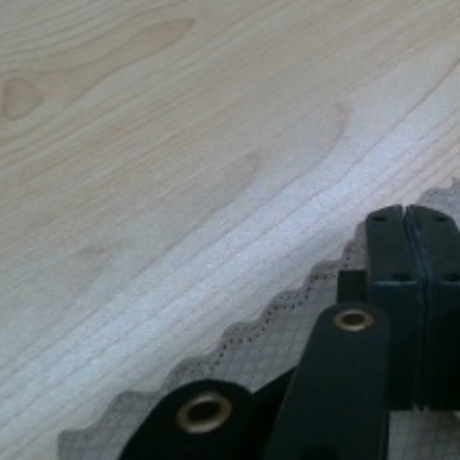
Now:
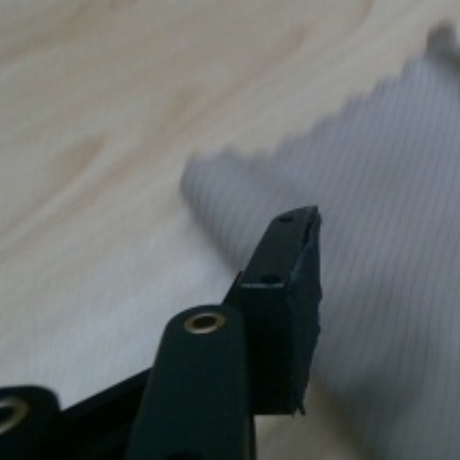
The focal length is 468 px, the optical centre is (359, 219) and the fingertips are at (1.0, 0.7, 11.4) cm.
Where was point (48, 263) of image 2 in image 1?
out of view
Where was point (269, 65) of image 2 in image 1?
[214, 207]
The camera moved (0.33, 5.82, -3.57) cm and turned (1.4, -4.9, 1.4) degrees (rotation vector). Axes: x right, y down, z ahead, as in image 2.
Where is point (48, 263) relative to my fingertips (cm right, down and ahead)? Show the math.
Same point in image 1: out of view, so can't triangulate
Depth ~ 13.8 cm
Right of the camera = (x - centre x) * depth / focal length = (48 - 359) * 13.8 / 468 = -9.2 cm
Down from the camera = (y - centre y) * depth / focal length = (263 - 219) * 13.8 / 468 = 1.3 cm
From the fingertips = (right, down, depth) - fingertips = (-9.2, 1.3, 13.8) - (1.0, 0.7, 11.4) = (-10.2, 0.6, 2.4) cm
Would the fingertips close on that exact spot? no
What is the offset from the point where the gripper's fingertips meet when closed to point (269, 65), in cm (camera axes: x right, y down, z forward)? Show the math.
Same point in image 1: (214, 207)
Lens distortion: small
Without the rotation = (214, 207) rotated by (-1.4, 4.9, -1.4) degrees = (257, 222)
Disparity in y = 222 - 65 = 157 px
Pixels from centre = 222 - 219 = 3 px
Depth = (focal length * move down - pixels from centre * move ahead) / disparity = (468 * 5.82 - 3 * (-3.57)) / 157 = (2723.76 - (-10.71)) / 157 = 2734.47 / 157 = 17.4 cm
Right of the camera = (x - centre x) * depth / focal length = (269 - 359) * 17.4 / 468 = -3.3 cm
Down from the camera = (y - centre y) * depth / focal length = (65 - 219) * 17.4 / 468 = -5.7 cm
From the fingertips = (right, down, depth) - fingertips = (-3.3, -5.7, 17.4) - (1.0, 0.7, 11.4) = (-4.3, -6.4, 6.0) cm
Would the fingertips close on that exact spot? no
